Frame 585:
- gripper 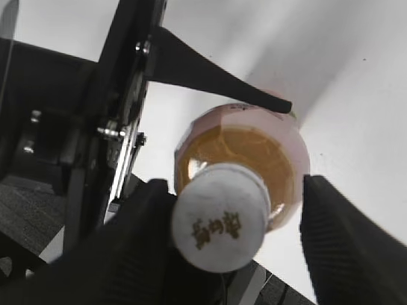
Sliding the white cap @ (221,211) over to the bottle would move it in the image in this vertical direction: up.
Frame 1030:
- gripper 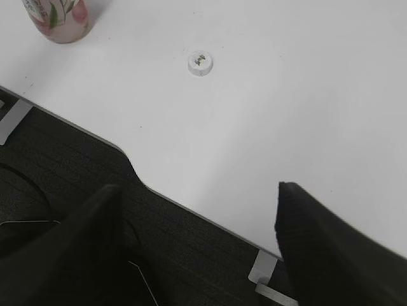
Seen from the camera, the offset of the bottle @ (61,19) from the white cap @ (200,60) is 158mm to the left, 41mm up and 22mm back.
